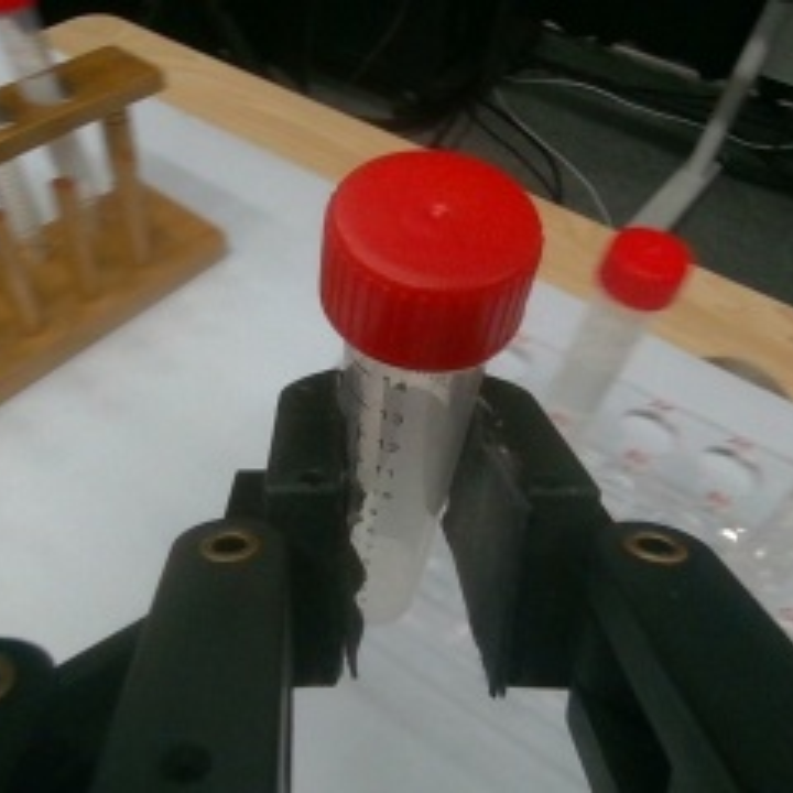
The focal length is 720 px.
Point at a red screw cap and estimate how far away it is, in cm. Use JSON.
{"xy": [642, 269], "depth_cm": 17.4}
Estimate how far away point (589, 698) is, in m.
0.07
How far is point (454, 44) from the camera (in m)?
1.55
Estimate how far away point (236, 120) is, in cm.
48.7
